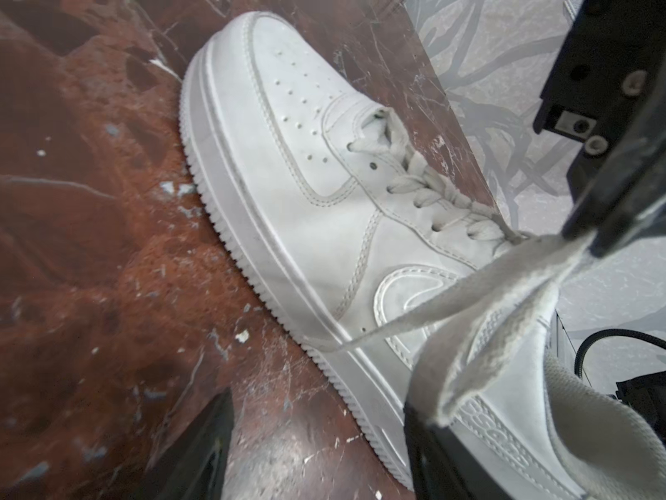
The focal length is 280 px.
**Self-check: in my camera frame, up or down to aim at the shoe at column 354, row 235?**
Up.

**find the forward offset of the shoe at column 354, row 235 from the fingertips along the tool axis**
5.1 cm.

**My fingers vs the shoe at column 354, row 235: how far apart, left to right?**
Right 1.7 cm.

